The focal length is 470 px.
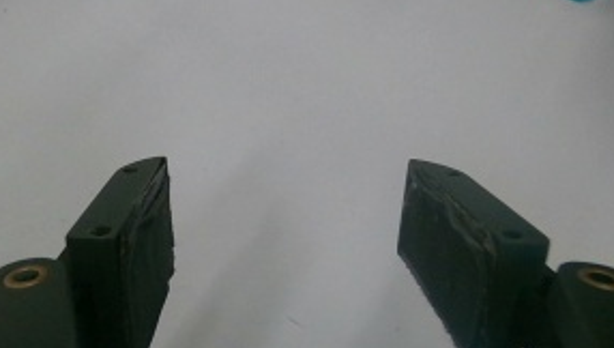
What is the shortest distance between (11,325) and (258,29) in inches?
6.69

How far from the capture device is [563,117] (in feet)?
0.714

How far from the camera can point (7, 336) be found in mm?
57

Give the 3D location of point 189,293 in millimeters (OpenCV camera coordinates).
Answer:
(-40, 40, 153)

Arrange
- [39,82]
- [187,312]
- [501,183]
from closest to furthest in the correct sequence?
[187,312], [39,82], [501,183]

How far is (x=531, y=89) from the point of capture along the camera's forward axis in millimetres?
221

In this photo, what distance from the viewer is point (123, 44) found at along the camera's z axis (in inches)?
7.44

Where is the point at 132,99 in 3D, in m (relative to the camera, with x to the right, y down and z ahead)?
(-0.069, -0.029, 0.179)

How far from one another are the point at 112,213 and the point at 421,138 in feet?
0.476

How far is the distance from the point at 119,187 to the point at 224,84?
10.8 centimetres

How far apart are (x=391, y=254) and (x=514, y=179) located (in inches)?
2.53

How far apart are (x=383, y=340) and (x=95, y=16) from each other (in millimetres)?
172

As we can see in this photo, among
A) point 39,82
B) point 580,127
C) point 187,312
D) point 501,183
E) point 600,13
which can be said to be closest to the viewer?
point 187,312

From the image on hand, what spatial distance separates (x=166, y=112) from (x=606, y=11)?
222 mm

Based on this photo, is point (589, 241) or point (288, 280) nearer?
point (288, 280)

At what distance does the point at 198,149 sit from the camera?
0.576 ft

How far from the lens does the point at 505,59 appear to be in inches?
8.88

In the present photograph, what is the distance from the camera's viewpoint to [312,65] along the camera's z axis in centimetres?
20.3

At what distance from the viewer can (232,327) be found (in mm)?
151

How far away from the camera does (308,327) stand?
0.512 feet

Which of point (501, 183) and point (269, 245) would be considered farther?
point (501, 183)

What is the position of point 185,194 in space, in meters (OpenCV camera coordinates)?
(-0.045, 0.007, 0.167)

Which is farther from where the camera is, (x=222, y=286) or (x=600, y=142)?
(x=600, y=142)
